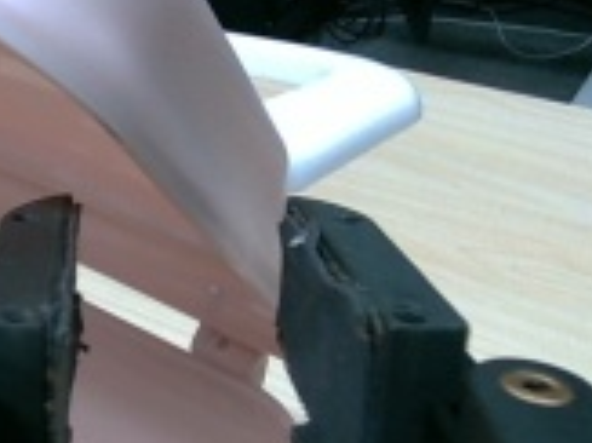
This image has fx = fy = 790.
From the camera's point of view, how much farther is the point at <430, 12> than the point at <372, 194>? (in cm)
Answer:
120.4 cm
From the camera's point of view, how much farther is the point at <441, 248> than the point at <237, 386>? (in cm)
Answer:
24.2 cm
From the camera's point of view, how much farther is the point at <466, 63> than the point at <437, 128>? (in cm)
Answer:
136.8 cm
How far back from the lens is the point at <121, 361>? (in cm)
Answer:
22.3 cm
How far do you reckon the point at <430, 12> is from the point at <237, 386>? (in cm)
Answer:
157.7 cm
